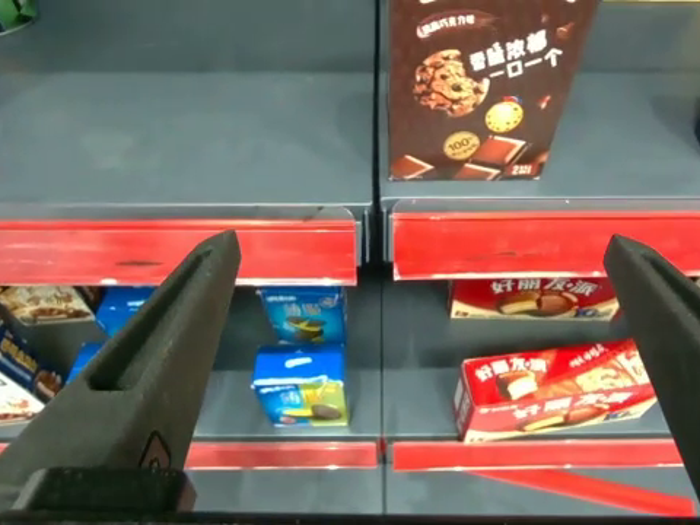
1. How far from the camera would you say point (670, 76) is?
About 13.0 inches
2. I'd like the distance from the camera to point (101, 67).
About 15.3 inches
3. Work out how far point (165, 401) is from the camera's viewpoint.
About 3.4 inches
4. I want to know how far point (414, 277) is from the camera.
About 11.3 inches
5. What's the camera's distance to point (406, 324)?
About 27.1 inches
6. Please report the distance between the lens and point (595, 410).
About 21.3 inches
7. From point (406, 324), how far is point (414, 277)?
About 16.3 inches
8. How far away does point (190, 118) sit from the point where this was shot?
About 13.7 inches
